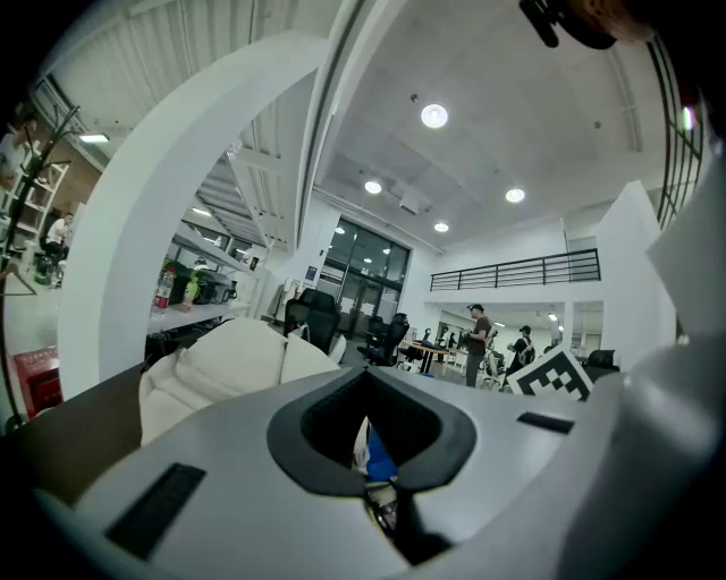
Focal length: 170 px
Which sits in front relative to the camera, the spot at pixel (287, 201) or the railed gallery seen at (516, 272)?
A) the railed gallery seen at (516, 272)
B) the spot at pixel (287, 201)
B)
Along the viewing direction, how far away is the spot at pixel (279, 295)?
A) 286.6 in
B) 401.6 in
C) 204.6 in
C)
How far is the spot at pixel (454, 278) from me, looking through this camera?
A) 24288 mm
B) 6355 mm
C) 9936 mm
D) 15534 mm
B)
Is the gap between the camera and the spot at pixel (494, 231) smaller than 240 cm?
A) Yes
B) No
B)
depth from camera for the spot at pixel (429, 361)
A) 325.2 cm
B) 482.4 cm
A)
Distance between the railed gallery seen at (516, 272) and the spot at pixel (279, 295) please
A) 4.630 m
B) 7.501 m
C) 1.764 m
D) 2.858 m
B)
